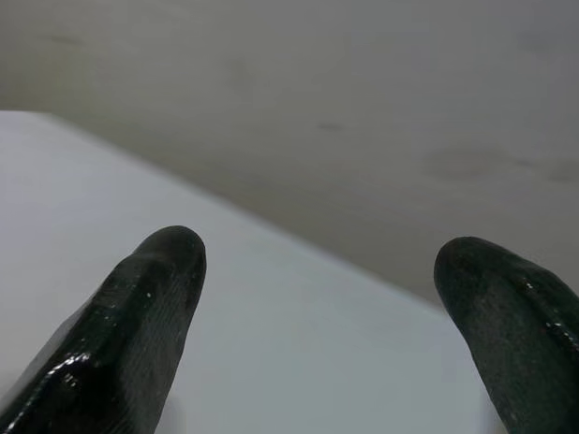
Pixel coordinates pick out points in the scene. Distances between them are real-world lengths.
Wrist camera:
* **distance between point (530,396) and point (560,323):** 1.6 centimeters
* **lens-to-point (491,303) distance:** 7.8 centimeters
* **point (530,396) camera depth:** 6.7 centimeters
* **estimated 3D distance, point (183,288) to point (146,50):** 78.3 centimeters
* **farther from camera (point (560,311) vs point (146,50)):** point (146,50)
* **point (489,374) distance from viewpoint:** 8.0 centimeters
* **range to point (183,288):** 8.3 centimeters
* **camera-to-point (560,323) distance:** 6.1 centimeters
